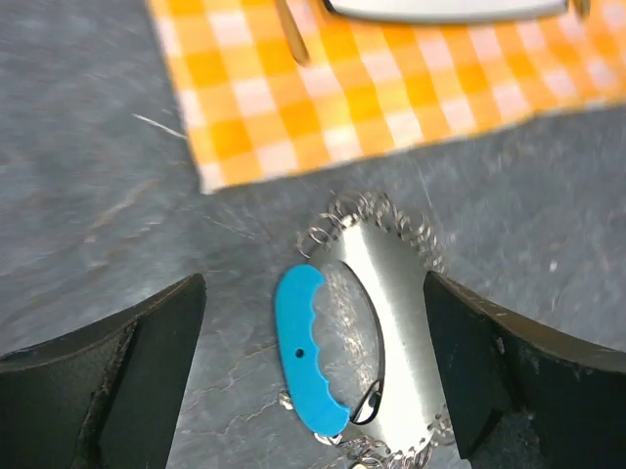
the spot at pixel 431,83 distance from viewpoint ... 29.9 cm.
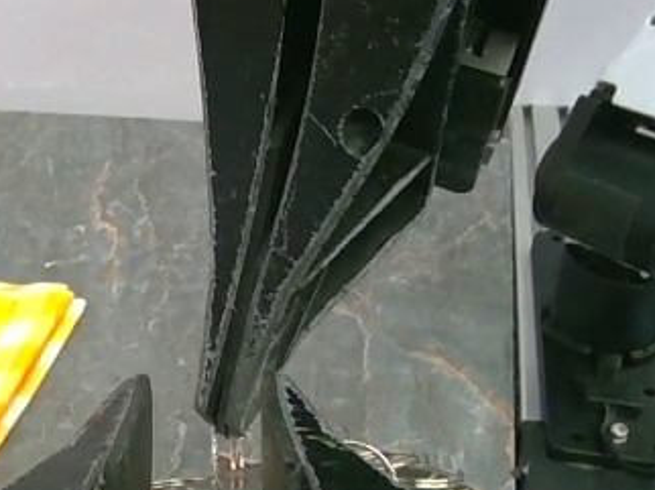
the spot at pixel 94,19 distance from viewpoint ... 74.5 cm.
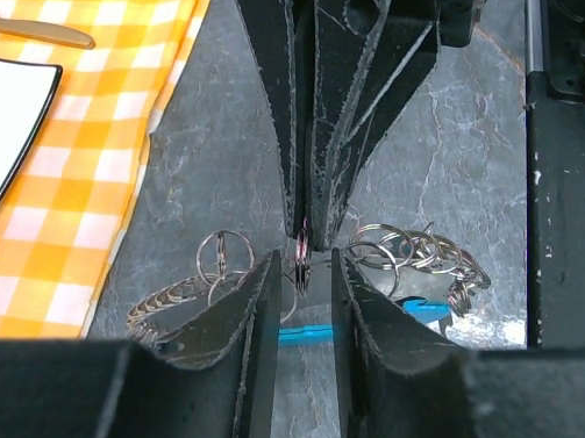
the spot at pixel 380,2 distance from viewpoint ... 9.7 cm.
